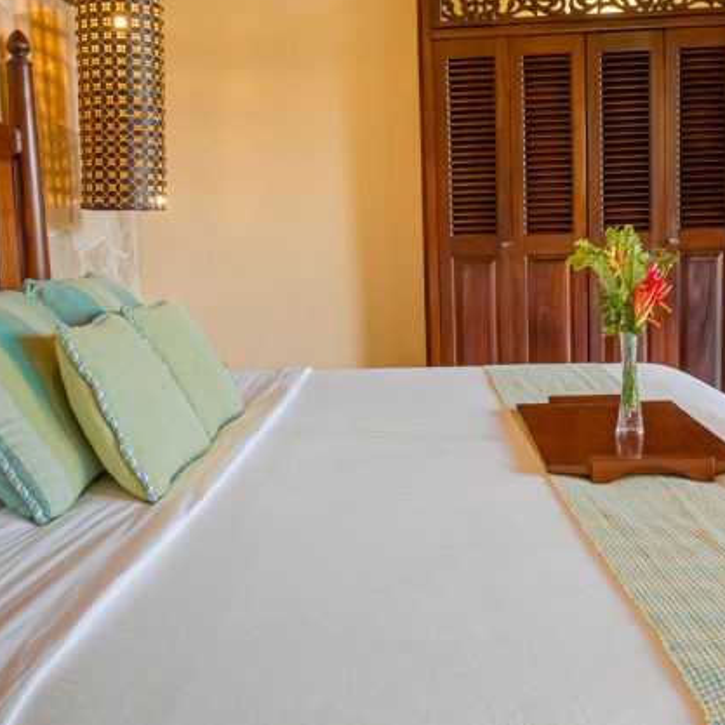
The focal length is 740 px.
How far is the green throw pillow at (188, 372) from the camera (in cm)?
172.0
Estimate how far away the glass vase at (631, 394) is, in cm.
148.2
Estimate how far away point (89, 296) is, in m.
1.774
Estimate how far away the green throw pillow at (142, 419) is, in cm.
131.8
